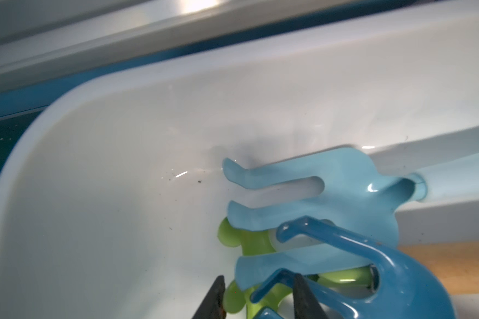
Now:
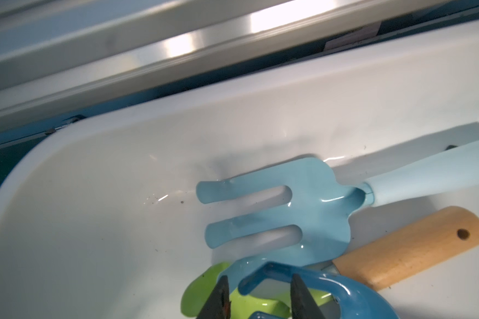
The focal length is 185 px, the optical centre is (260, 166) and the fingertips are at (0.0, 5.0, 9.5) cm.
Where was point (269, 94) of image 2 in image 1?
[306, 58]
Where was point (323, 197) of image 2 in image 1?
[364, 188]
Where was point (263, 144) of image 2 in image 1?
[294, 129]
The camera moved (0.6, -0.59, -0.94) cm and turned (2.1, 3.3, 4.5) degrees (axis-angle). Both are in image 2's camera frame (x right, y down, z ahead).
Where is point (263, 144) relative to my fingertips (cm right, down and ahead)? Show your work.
In image 1: (294, 129)
Lens distortion: small, but non-square pixels can throw off triangulation
Depth: about 11.4 cm
Right of the camera = (x - centre x) * depth / focal length = (263 - 260) * 11.4 / 185 = 0.2 cm
Down from the camera = (y - centre y) * depth / focal length = (144 - 166) * 11.4 / 185 = -1.4 cm
Offset = (right, down, depth) - fingertips = (0.2, -1.4, 11.4) - (0.0, 5.0, 9.5) = (0.2, -6.4, 1.9) cm
Would closing now pinch that exact spot? no
